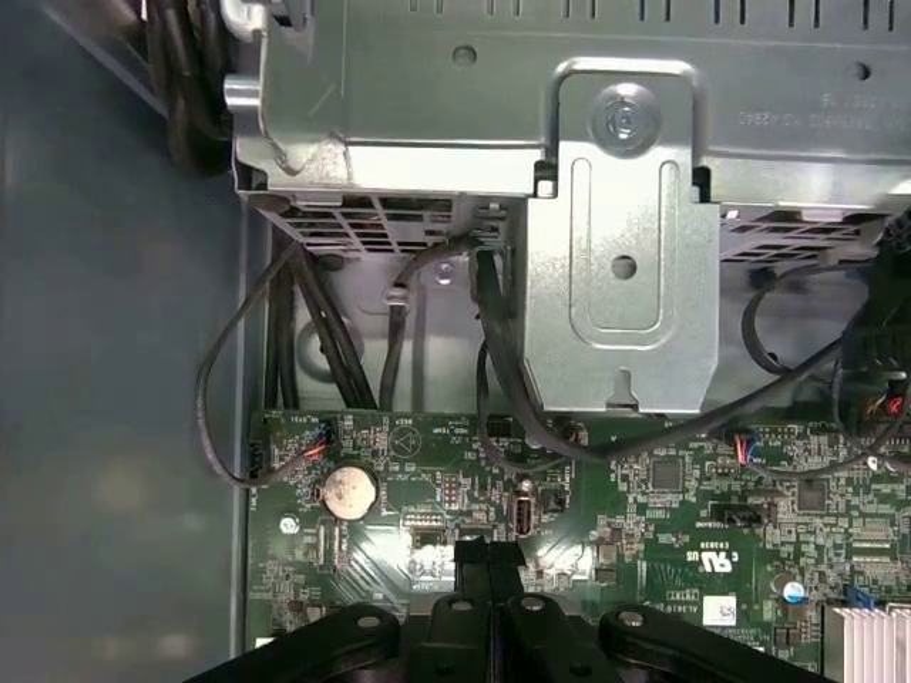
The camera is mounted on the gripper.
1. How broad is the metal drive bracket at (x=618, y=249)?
In reality, the metal drive bracket at (x=618, y=249) is 0.05 metres wide.
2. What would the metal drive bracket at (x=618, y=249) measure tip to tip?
The real-world length of the metal drive bracket at (x=618, y=249) comes to approximately 0.09 metres.
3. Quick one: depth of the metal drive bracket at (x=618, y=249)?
From the viewpoint of this photo, the metal drive bracket at (x=618, y=249) is 0.14 metres away.
